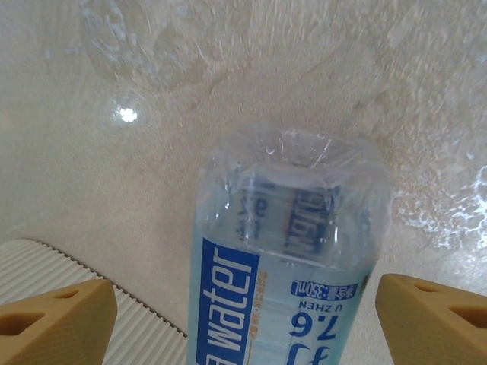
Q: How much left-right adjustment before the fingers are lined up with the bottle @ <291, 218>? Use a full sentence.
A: The horizontal offset in the image from the tool tip to the bottle @ <291, 218> is 1.2cm to the right.
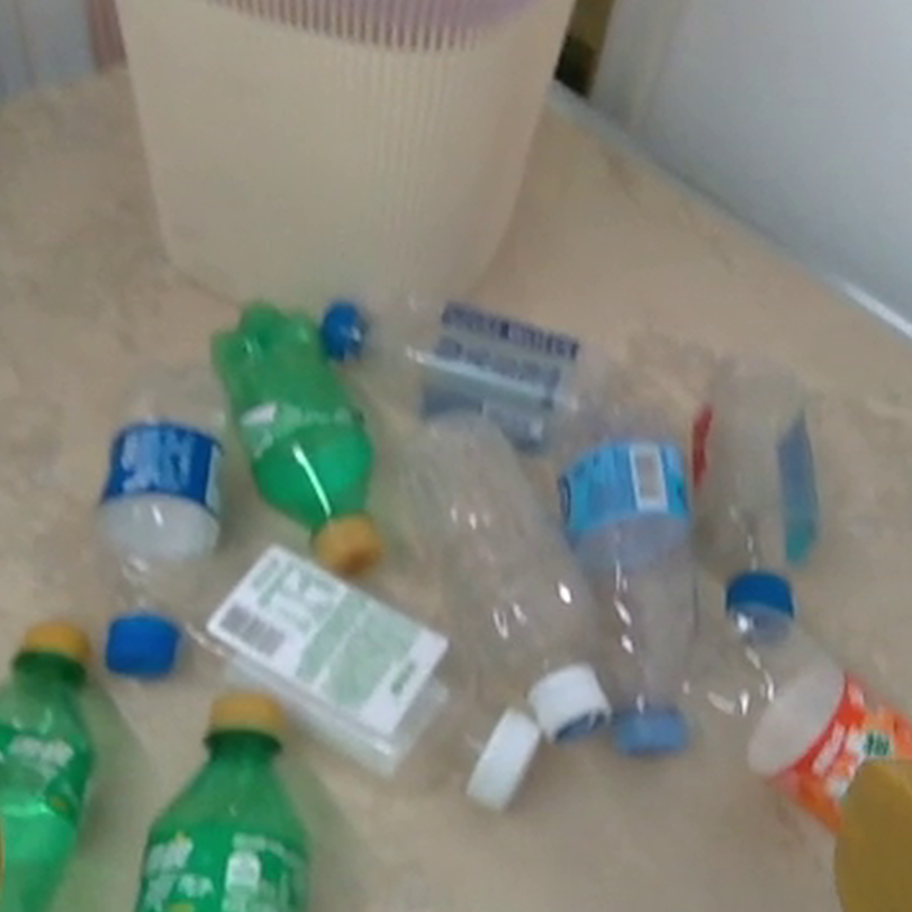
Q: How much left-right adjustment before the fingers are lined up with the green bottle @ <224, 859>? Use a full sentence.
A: The horizontal offset in the image from the tool tip to the green bottle @ <224, 859> is 6.8cm to the left.
